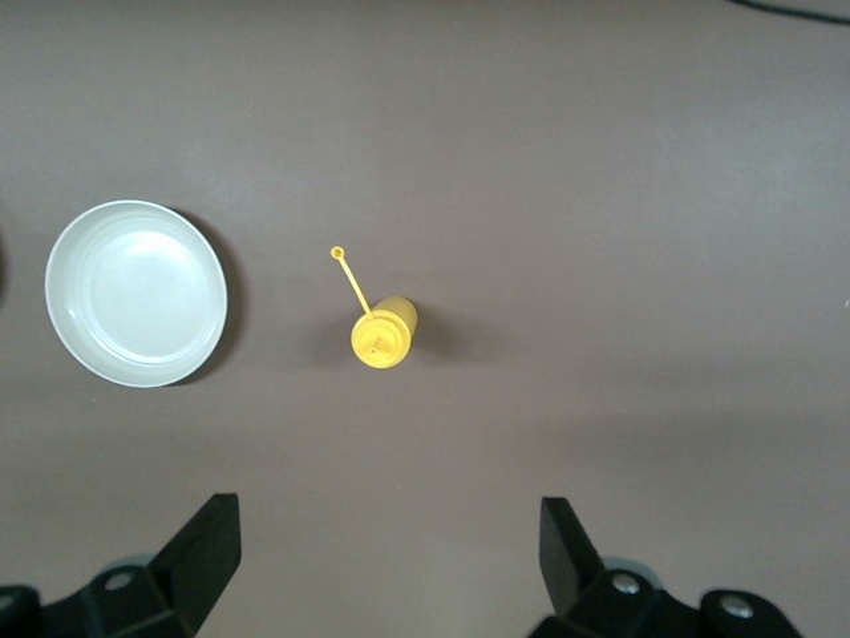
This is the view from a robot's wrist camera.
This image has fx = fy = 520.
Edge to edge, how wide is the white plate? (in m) around 0.196 m
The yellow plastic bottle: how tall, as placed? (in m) around 0.153 m
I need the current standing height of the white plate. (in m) around 0.023 m
